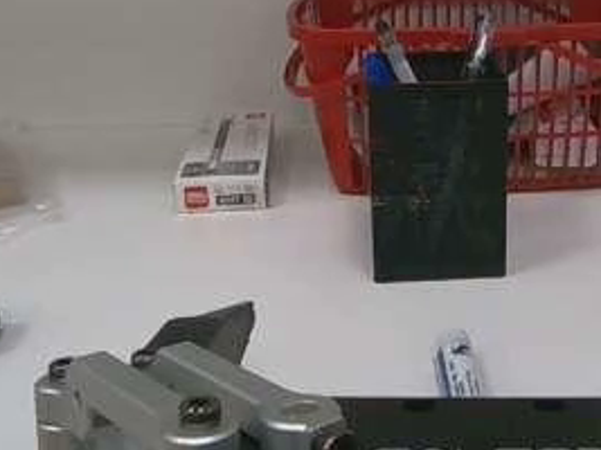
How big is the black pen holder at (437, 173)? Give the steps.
Physical size ≈ 12.8 cm
Endpoints: (437, 55), (437, 277)
Apparent size = 277 − 55 = 222 px
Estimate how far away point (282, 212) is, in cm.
56.5
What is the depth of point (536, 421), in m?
0.137
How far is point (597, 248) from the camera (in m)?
0.510
